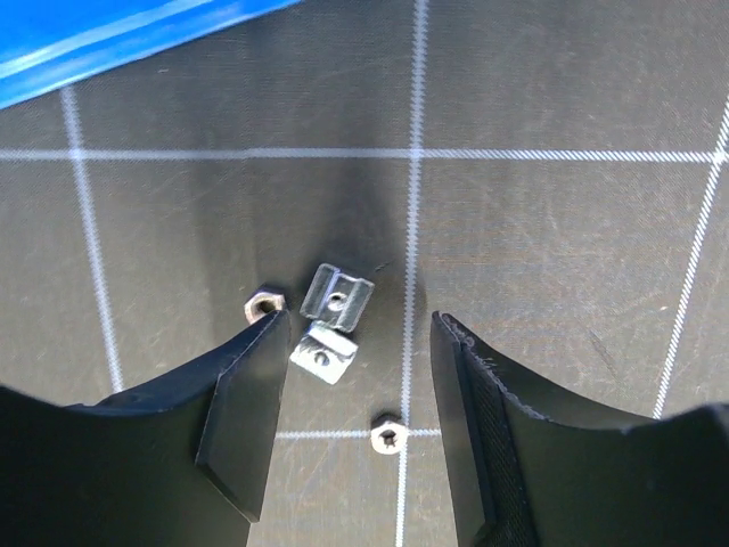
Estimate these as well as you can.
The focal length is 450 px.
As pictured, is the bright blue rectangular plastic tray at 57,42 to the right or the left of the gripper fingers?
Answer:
left
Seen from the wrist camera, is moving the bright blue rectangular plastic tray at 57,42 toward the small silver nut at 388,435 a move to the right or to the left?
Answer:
right
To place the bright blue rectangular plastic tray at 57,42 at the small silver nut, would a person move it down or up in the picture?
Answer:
down
